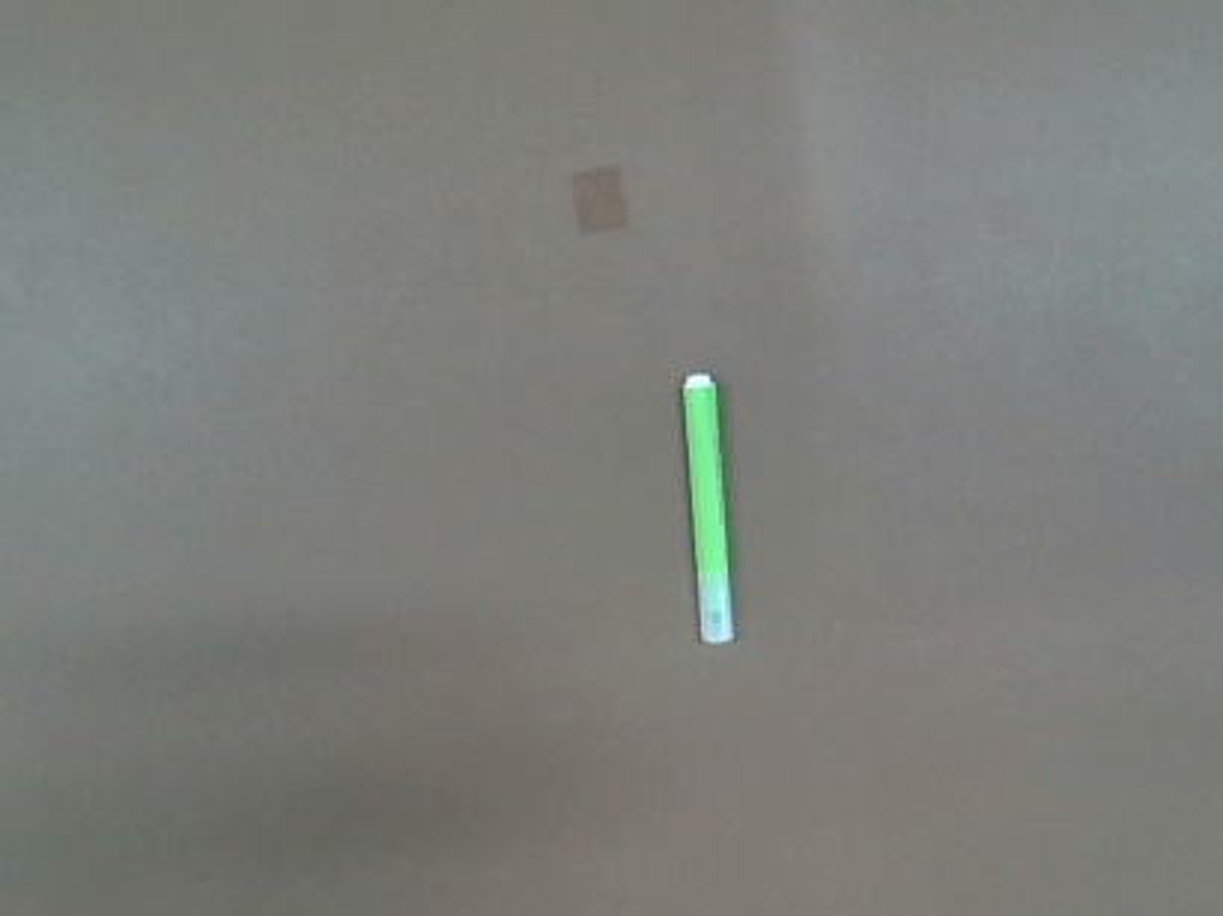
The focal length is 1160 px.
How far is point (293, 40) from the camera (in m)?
0.555
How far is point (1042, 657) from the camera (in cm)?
58.3
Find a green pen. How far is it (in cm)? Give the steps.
Location: (705, 511)
Edges: (699, 374), (716, 642)
Size in pixels = √((716 - 699)² + (642 - 374)²) = 269 px
Real size ≈ 13.4 cm
Distance from the camera = focal length · real size / size in pixels = 1160 · 13.4 / 269 = 57.8 cm
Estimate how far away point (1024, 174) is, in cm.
55.6
